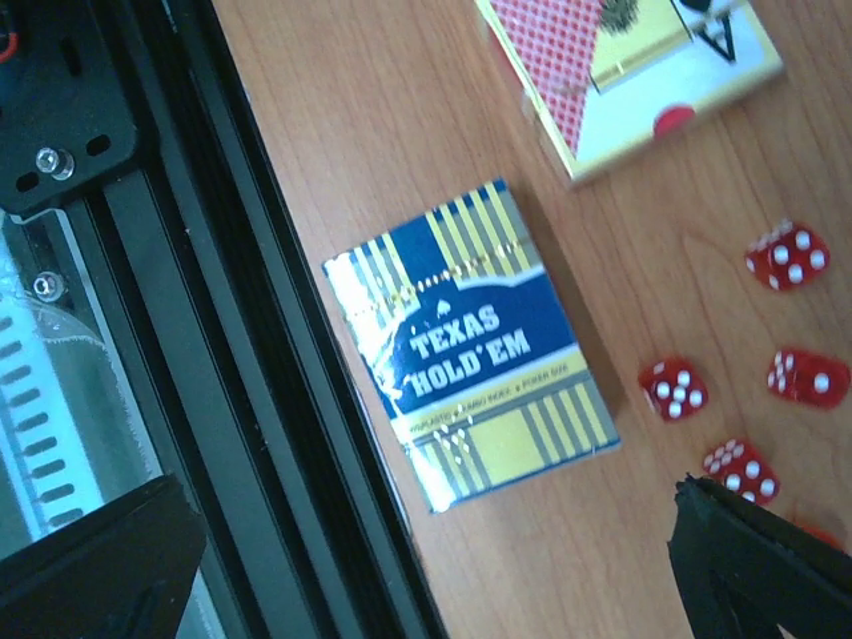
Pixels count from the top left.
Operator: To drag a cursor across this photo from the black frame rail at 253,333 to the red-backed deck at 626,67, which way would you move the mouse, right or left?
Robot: right
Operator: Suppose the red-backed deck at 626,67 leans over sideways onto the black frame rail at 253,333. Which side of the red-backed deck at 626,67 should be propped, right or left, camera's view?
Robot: left
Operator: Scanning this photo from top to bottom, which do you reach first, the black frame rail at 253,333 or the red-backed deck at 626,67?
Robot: the red-backed deck
